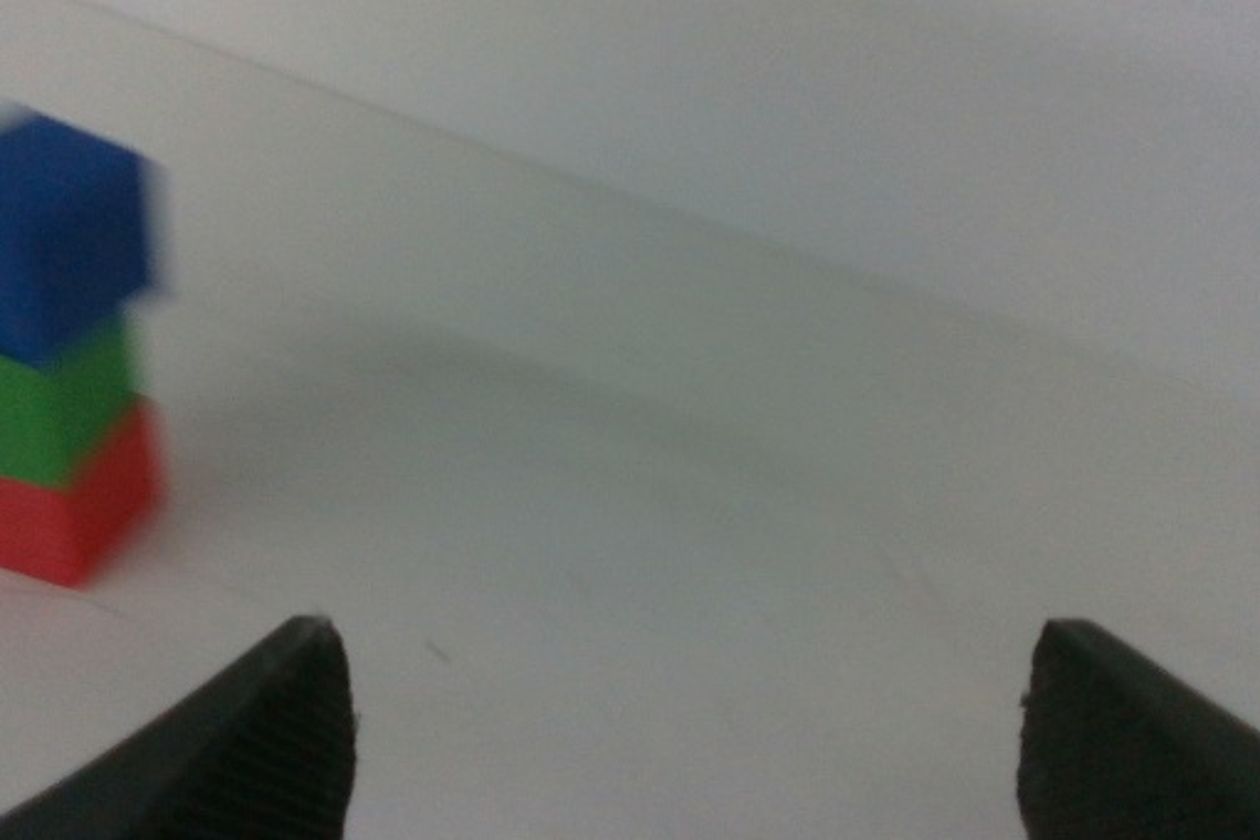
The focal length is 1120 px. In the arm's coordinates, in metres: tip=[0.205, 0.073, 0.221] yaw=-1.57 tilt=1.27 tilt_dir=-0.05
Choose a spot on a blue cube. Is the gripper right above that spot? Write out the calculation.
Blue cube: pixel (23, 206)
Going straight down, the gripper lands: below the image
Error right in the image ≈ -0.162 m
Error up in the image ≈ 0.195 m
Image right, in the arm's axes = (cos(yaw), sin(yaw)) = (cos(-1.57), sin(-1.57)) = (0.001, -1.000)
Image up, in the arm's axes = (-sin(yaw), cos(yaw)) = (1.000, 0.001)
Move = error right · image right + error up · image up = -0.162 · (0.001, -1.000) + 0.195 · (1.000, 0.001) = (0.195, 0.162) m
Target = tip + move = (0.205, 0.073) + (0.195, 0.162) = (0.400, 0.235) m
Distance to move = √(0.195² + 0.162²) = 0.254 m
Lined up (within 0.02 m)? 0.254 ≥ 0.02, so no
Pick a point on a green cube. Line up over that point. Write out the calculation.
Green cube: pixel (11, 421)
Going straight down, the gripper lands: below the image
Error right in the image ≈ -0.172 m
Error up in the image ≈ 0.185 m
Image right, in the arm's axes = (cos(yaw), sin(yaw)) = (cos(-1.57), sin(-1.57)) = (0.001, -1.000)
Image up, in the arm's axes = (-sin(yaw), cos(yaw)) = (1.000, 0.001)
Move = error right · image right + error up · image up = -0.172 · (0.001, -1.000) + 0.185 · (1.000, 0.001) = (0.185, 0.172) m
Target = tip + move = (0.205, 0.073) + (0.185, 0.172) = (0.390, 0.245) m
Distance to move = √(0.185² + 0.172²) = 0.253 m
Lined up before moving (within 0.02 m)? 0.253 ≥ 0.02, so no
